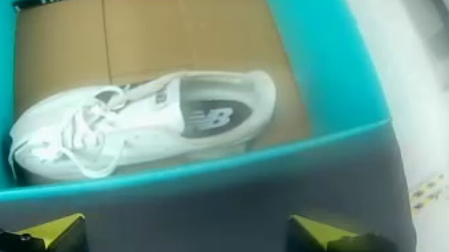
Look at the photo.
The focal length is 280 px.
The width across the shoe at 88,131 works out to 68mm.
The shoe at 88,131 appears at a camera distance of 252mm.
